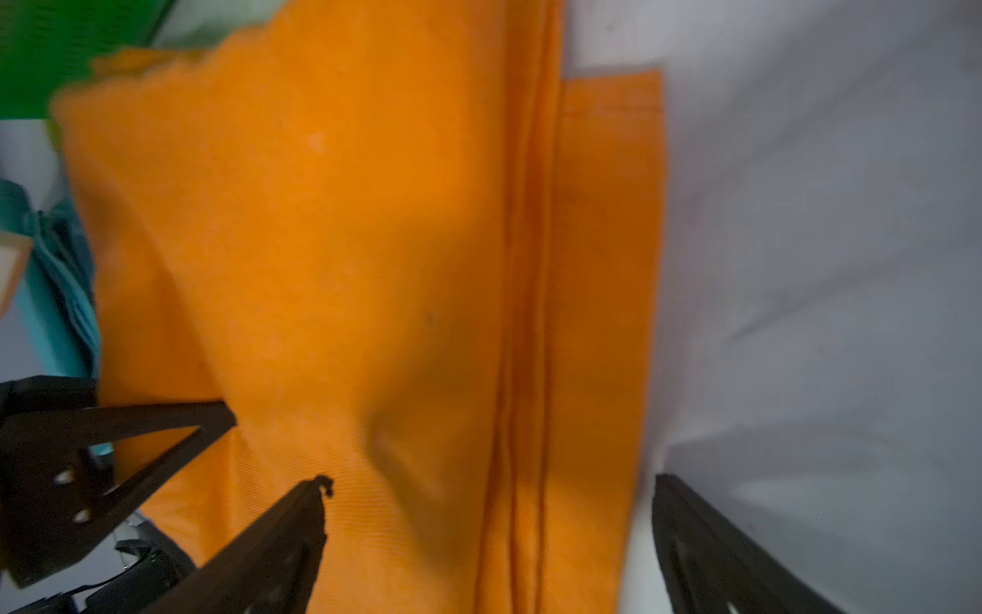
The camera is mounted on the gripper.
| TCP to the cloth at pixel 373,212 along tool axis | 3.0 cm |
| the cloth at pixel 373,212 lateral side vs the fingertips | Left |
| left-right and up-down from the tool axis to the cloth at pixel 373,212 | 3.1 cm left, then 6.7 cm up |
